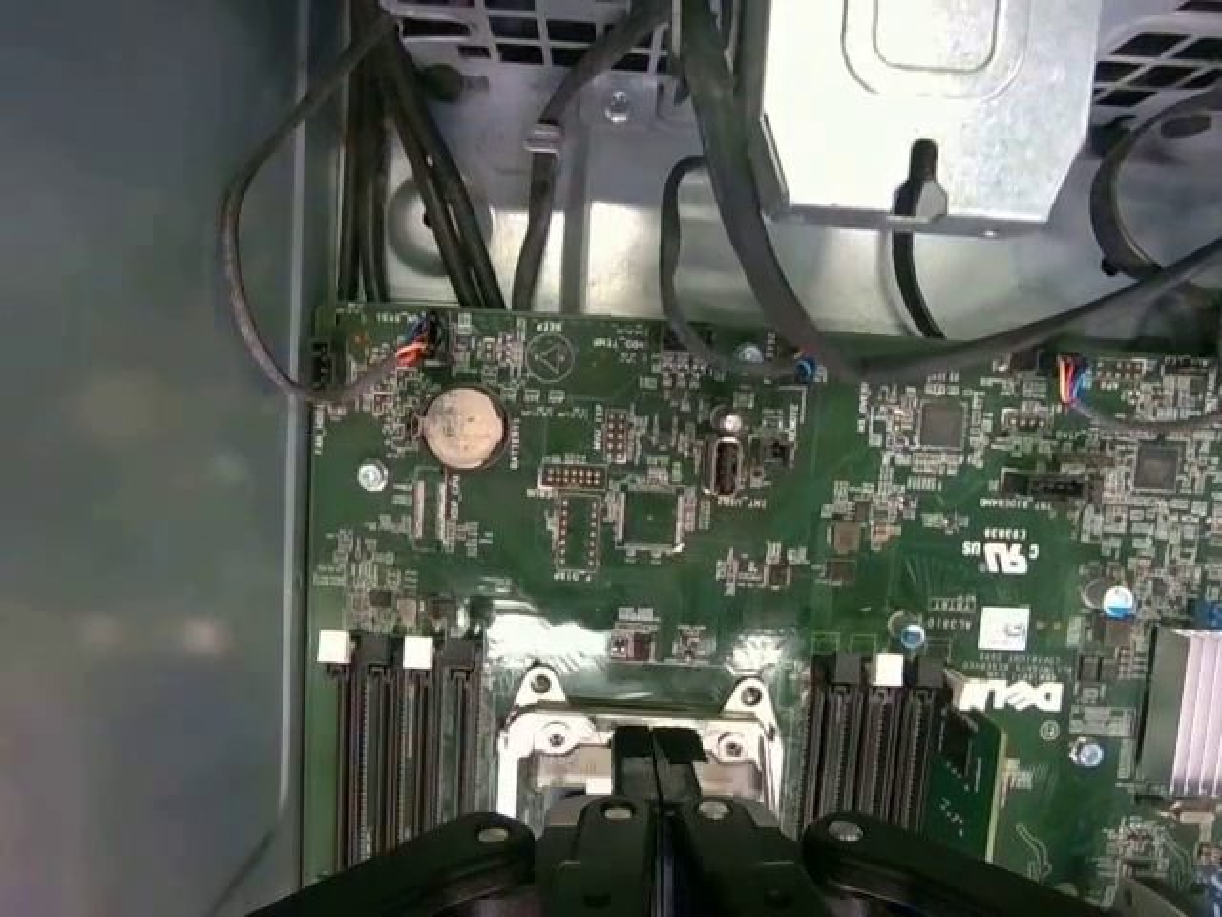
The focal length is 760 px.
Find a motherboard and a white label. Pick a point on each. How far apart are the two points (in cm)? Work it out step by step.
Motherboard: at (923, 602), depth ≈ 20.3 cm
White label: at (1003, 625), depth ≈ 20.3 cm
Gap in the image plane ≈ 2.3 cm
Depth gap = 20.3 − 20.3 = 0.0 cm
Straight-line distance = √(gap in the image plane² + depth gap²) = √(2.3² + 0.0²) = 2.3 cm
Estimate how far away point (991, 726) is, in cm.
17.5
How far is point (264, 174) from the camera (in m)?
0.164
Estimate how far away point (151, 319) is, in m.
0.130
